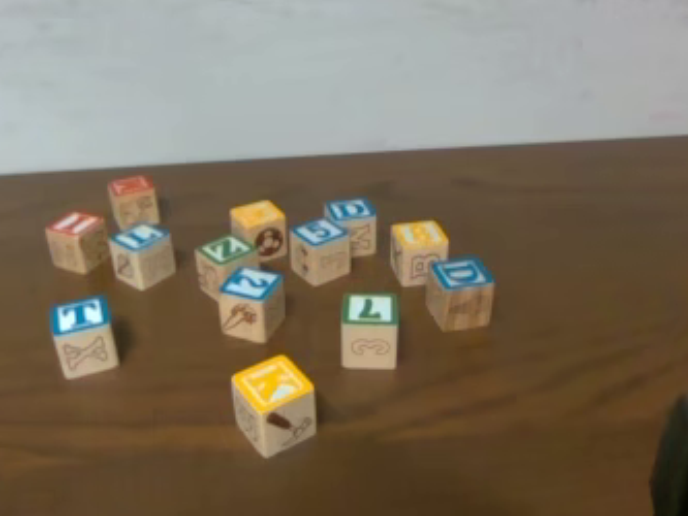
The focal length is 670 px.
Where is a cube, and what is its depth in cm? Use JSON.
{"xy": [370, 310], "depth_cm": 35.9}
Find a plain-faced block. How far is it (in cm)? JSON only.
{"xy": [251, 296], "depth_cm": 37.7}
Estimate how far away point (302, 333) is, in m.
0.396
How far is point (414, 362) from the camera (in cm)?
37.1
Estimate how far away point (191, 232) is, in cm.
50.5
